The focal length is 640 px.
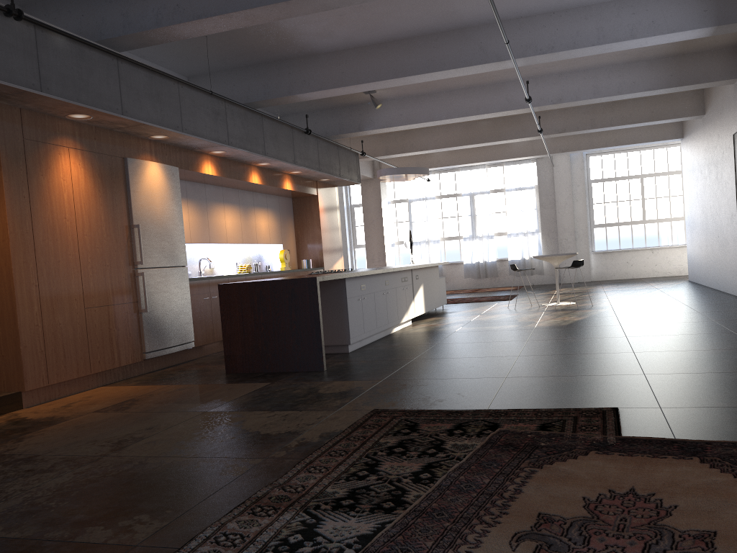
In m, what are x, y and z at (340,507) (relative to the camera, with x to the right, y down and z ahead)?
(-0.23, 0.93, 2.74)

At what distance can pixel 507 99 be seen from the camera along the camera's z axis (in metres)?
10.9

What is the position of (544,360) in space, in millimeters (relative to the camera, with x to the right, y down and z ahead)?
(1425, 669, 6101)

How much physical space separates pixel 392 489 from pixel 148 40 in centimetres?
551

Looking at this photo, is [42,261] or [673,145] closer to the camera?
[42,261]

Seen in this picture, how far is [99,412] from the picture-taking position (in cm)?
529

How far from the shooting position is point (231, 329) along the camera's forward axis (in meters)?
6.77

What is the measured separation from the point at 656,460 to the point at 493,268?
54.4 ft

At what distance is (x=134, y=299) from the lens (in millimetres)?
7115

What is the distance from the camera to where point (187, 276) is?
8.03 m

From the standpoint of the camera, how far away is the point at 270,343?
665 cm

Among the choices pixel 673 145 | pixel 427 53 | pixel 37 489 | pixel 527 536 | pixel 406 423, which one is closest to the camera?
pixel 527 536

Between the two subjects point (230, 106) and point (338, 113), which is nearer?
point (230, 106)

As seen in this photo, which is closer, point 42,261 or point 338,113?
point 42,261

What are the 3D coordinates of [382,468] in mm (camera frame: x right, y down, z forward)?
(-65, 897, 3215)

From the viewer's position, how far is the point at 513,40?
8001 millimetres

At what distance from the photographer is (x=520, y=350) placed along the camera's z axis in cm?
684

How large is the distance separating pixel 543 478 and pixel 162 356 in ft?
19.3

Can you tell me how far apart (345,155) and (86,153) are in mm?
6469

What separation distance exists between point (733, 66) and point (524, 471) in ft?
30.9

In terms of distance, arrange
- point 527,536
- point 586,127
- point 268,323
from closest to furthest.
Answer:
point 527,536
point 268,323
point 586,127

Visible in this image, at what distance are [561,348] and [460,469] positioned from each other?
3.97m

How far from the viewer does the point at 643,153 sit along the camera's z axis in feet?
60.6
